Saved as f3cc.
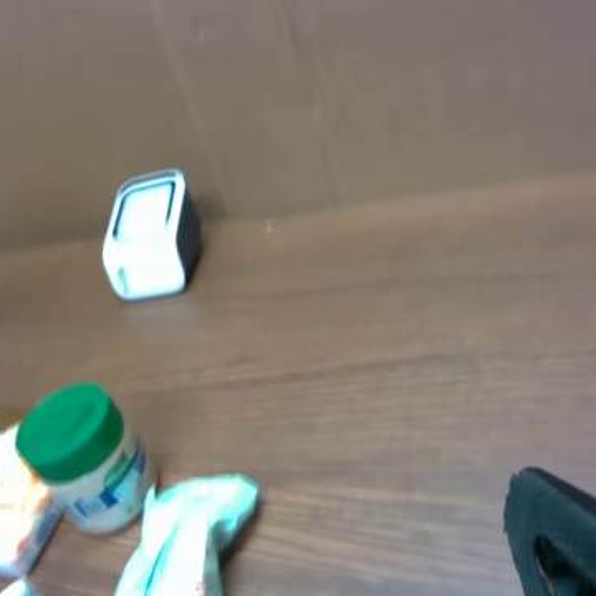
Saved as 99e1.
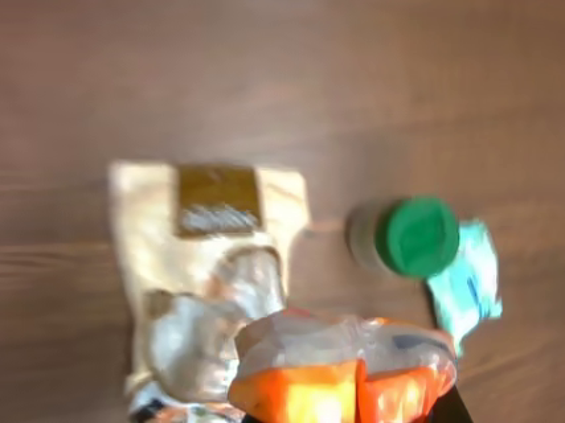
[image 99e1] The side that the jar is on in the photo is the right.
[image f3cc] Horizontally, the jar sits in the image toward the left.
